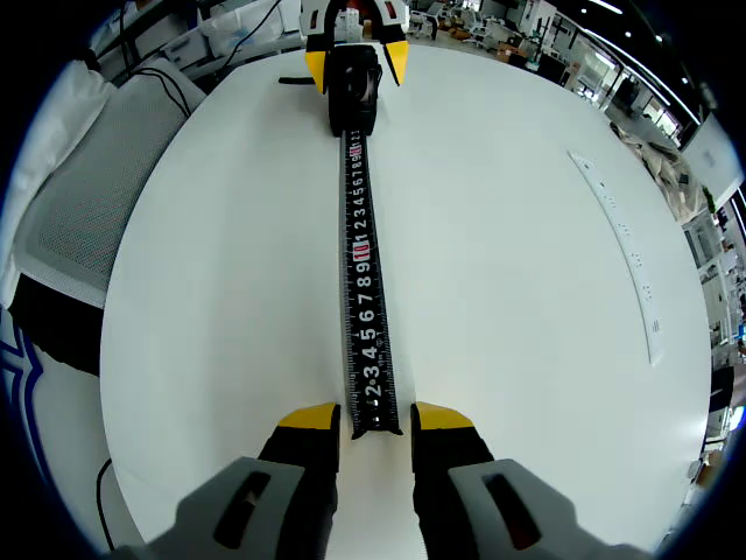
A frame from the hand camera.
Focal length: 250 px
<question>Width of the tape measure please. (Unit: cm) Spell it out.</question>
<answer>Two centimetres</answer>
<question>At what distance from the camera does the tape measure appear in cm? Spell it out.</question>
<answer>Twelve centimetres</answer>
